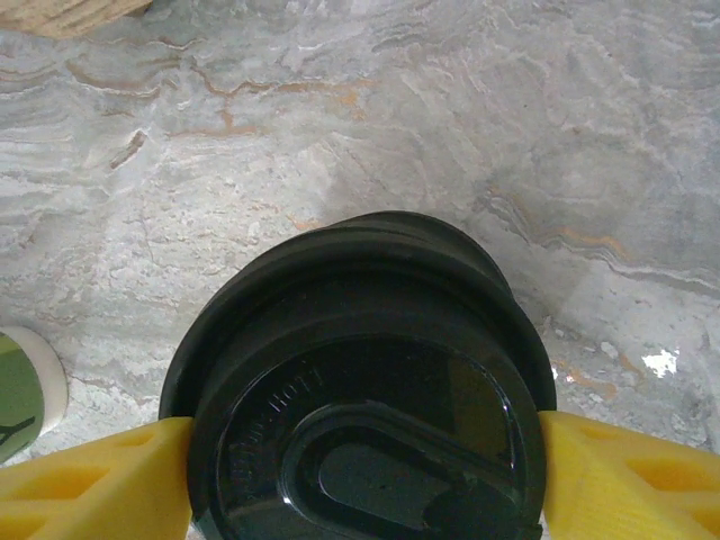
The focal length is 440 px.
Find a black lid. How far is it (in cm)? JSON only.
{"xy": [363, 379], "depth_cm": 8.2}
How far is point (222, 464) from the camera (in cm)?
8.3
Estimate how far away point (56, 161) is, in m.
0.206
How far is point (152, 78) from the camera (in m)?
0.182
